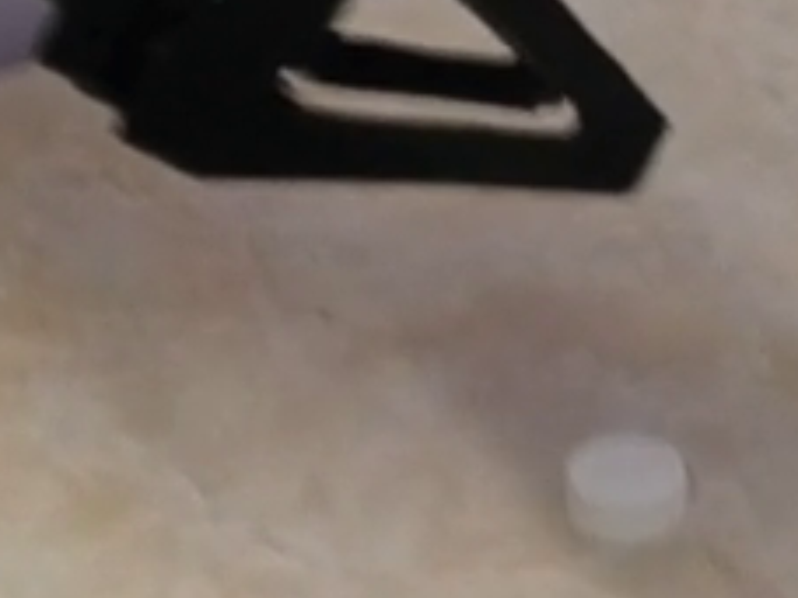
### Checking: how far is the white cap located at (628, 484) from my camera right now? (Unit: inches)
16.7 inches

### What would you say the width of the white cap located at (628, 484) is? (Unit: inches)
1.1 inches

